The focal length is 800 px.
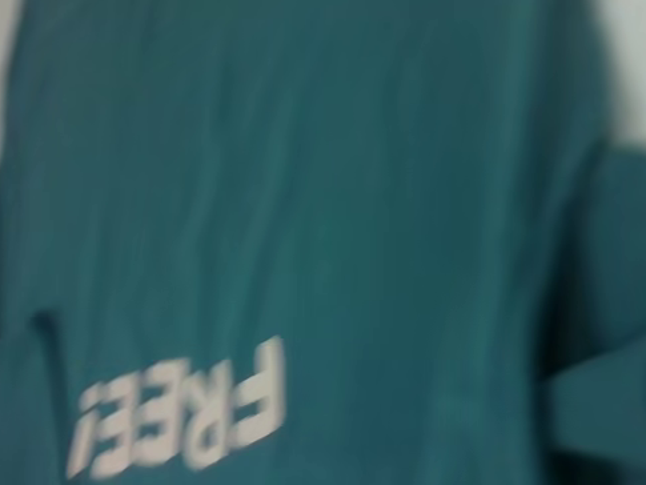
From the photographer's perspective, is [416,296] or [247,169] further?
[247,169]

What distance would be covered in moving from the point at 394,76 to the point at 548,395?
17.7 cm

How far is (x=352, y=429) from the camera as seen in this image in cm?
34.9

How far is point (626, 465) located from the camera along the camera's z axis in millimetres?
272

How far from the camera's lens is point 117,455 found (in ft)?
1.523

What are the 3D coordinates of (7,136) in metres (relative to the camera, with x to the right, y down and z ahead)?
(-0.262, -0.088, 0.681)

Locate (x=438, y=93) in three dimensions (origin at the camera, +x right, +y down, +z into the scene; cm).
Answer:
(5.3, -6.8, 36.9)

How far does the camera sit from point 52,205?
59.6 cm

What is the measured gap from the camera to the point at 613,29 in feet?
1.042

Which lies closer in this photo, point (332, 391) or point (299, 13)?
point (332, 391)

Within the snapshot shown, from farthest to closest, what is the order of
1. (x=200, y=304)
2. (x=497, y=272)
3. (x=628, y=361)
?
(x=200, y=304) → (x=497, y=272) → (x=628, y=361)

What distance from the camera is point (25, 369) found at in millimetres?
554

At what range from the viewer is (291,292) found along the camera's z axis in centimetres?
40.0

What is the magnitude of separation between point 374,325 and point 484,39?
0.136 meters

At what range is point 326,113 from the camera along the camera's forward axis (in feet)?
1.371

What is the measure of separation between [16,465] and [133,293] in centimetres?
14.2

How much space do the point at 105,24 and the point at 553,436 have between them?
0.473 meters

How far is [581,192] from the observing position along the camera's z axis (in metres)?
0.305

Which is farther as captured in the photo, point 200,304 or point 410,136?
point 200,304

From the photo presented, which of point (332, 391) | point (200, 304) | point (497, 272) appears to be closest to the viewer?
point (497, 272)

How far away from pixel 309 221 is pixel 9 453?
11.05 inches

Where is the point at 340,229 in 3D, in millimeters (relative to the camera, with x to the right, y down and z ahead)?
(8, -6, 388)

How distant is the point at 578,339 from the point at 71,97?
45.9cm
